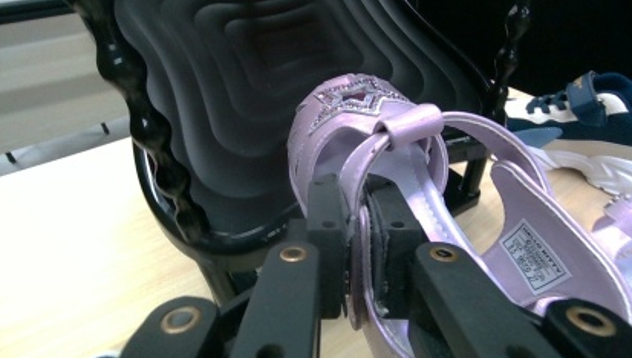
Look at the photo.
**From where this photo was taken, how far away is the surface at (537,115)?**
around 352 millimeters

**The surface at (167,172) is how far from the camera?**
around 157 millimeters

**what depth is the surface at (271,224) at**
around 190 millimeters

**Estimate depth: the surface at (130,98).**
around 132 millimeters

